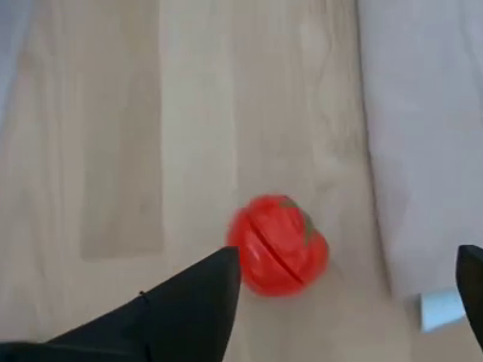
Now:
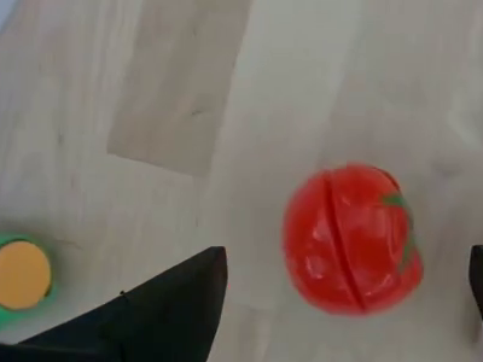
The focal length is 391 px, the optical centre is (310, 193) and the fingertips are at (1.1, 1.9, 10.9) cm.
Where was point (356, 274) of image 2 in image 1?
[286, 260]
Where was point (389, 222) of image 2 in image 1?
[290, 217]
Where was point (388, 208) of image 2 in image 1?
[287, 209]
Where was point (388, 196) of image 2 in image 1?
[286, 204]
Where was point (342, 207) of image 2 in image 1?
[261, 223]
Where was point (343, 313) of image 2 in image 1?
[289, 293]
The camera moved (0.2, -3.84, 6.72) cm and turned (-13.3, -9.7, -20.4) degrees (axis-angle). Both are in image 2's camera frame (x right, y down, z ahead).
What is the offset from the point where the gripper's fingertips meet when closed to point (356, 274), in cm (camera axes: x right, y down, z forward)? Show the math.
Same point in image 1: (286, 260)
Lens distortion: small
With the camera's turn undone = (286, 260) rotated by (13.3, 9.7, 20.4) degrees = (346, 170)
Disparity in y = 170 - 274 = -104 px
Pixels from centre = 170 - 193 = -23 px
Depth = (focal length * move down - pixels from centre * move ahead) / disparity = (391 * (-3.84) - (-23) * 6.72) / (-104) = (-1501.44 - (-154.56)) / (-104) = -1346.88 / (-104) = 13.0 cm
Right of the camera = (x - centre x) * depth / focal length = (356 - 310) * 13.0 / 391 = 1.5 cm
Down from the camera = (y - centre y) * depth / focal length = (274 - 193) * 13.0 / 391 = 2.7 cm
Offset = (right, down, depth) - fingertips = (1.5, 2.7, 13.0) - (1.1, 1.9, 10.9) = (0.4, 0.8, 2.1) cm
Between the fingers? no
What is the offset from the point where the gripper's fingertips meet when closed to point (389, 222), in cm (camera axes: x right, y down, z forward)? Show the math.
Same point in image 1: (290, 217)
Lens distortion: small
With the camera's turn undone = (290, 217) rotated by (13.3, 9.7, 20.4) degrees = (365, 130)
Disparity in y = 130 - 222 = -92 px
Pixels from centre = 130 - 193 = -63 px
Depth = (focal length * move down - pixels from centre * move ahead) / disparity = (391 * (-3.84) - (-63) * 6.72) / (-92) = (-1501.44 - (-423.36)) / (-92) = -1078.08 / (-92) = 11.7 cm
Right of the camera = (x - centre x) * depth / focal length = (389 - 310) * 11.7 / 391 = 2.4 cm
Down from the camera = (y - centre y) * depth / focal length = (222 - 193) * 11.7 / 391 = 0.9 cm
Offset = (right, down, depth) - fingertips = (2.4, 0.9, 11.7) - (1.1, 1.9, 10.9) = (1.3, -1.0, 0.8) cm
Between the fingers? maybe
